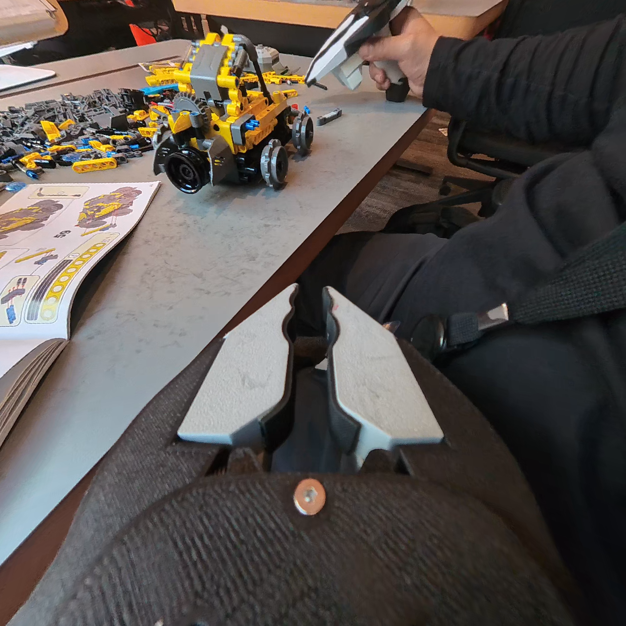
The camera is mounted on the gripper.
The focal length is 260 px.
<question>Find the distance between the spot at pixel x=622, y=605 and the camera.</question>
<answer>around 3.3 inches</answer>
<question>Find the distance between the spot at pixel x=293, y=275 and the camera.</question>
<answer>around 8.4 inches</answer>
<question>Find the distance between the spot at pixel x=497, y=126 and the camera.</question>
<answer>around 14.2 inches</answer>
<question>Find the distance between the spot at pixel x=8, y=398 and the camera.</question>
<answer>around 4.8 inches</answer>
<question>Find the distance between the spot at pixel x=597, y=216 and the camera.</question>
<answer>around 5.4 inches</answer>
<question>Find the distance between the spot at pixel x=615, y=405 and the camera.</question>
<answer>around 3.9 inches</answer>
